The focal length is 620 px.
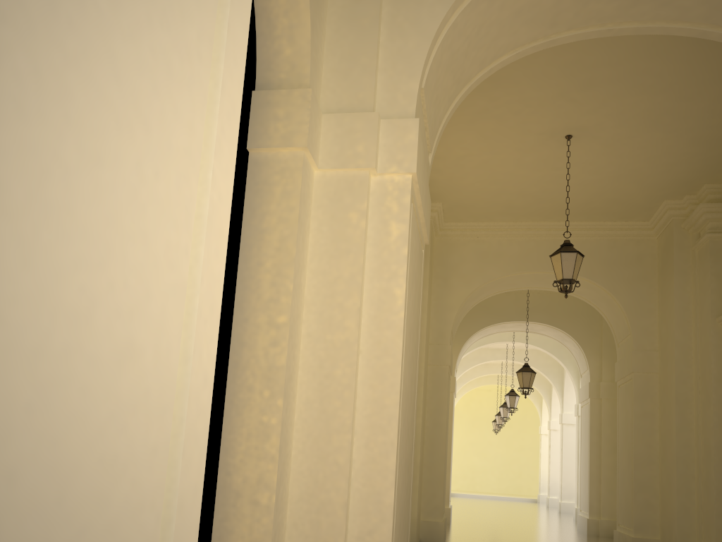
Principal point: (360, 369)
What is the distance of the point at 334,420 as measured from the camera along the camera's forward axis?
165 inches

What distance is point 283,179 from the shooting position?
4214 millimetres

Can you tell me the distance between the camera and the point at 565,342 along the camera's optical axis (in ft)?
58.3

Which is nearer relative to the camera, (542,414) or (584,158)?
(584,158)

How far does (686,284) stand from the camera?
1124cm

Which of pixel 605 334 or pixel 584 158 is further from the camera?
pixel 605 334

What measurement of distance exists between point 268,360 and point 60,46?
131 inches

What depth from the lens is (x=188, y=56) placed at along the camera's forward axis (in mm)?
1032

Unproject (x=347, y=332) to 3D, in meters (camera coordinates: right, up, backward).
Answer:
(-0.10, 0.26, -4.28)

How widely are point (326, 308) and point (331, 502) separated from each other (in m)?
1.33

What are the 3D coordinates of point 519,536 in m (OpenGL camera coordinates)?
(3.79, -3.96, -14.70)

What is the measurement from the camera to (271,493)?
12.7 feet

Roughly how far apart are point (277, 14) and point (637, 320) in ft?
33.2

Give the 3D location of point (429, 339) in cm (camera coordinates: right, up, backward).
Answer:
(141, 63, -1280)

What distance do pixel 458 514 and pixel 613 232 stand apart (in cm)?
1090

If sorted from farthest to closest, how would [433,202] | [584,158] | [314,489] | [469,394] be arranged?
[469,394] > [433,202] > [584,158] > [314,489]

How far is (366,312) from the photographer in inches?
172

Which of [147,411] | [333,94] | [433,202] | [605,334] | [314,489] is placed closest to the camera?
[147,411]

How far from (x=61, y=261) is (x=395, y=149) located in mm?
4089

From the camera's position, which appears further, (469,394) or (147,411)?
(469,394)

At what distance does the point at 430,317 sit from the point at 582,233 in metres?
3.50

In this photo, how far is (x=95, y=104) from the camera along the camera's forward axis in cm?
79

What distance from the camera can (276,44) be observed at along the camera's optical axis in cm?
433
